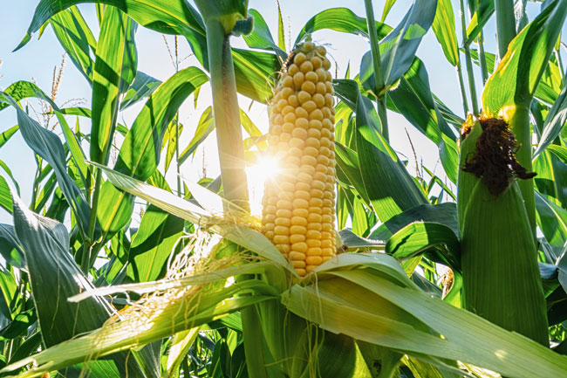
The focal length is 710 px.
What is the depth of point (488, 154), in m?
0.52
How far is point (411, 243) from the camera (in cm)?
55.0
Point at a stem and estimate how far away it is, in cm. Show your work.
Position in the image: (226, 115)
Edge pixels: (214, 19), (240, 206)
Apparent size = √((240 − 214)² + (206 − 19)²) = 189 px
Actual size ≈ 14.0 cm
Depth = focal length × actual size / apparent size = 710 × 14.0 / 189 = 52.6 cm
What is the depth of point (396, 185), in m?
0.66
